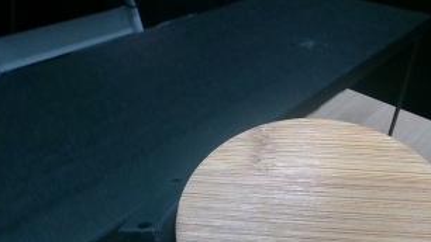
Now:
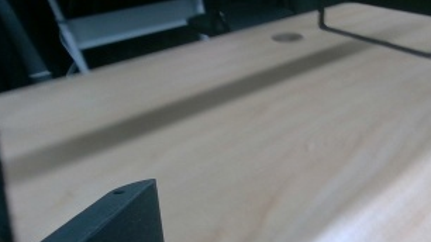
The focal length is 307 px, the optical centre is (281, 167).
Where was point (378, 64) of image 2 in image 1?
hidden
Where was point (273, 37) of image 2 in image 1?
hidden
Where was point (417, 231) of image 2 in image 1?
out of view
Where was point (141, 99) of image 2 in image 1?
out of view
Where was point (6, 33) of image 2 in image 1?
out of view
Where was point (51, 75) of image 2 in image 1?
out of view
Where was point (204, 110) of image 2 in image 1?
out of view
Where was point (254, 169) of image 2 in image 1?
out of view
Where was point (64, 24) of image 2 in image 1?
out of view
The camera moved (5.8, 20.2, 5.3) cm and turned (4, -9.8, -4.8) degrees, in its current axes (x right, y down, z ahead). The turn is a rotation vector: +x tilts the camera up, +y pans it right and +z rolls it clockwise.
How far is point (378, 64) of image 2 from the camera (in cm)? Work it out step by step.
Same point in image 1: hidden, so can't triangulate
Depth ≈ 35.3 cm
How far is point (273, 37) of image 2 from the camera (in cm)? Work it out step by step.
Same point in image 1: hidden, so can't triangulate
Depth ≈ 44.8 cm
